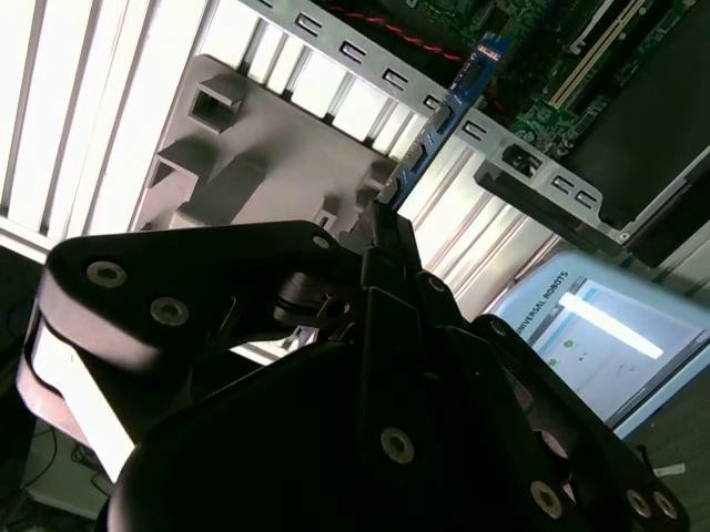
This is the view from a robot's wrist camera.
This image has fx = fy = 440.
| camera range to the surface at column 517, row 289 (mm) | 408 |
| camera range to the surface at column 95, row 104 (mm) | 378 |
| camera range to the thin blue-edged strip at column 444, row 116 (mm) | 154 |
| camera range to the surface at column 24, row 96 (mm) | 377 |
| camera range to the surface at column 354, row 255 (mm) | 123 |
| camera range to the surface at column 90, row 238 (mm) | 78 |
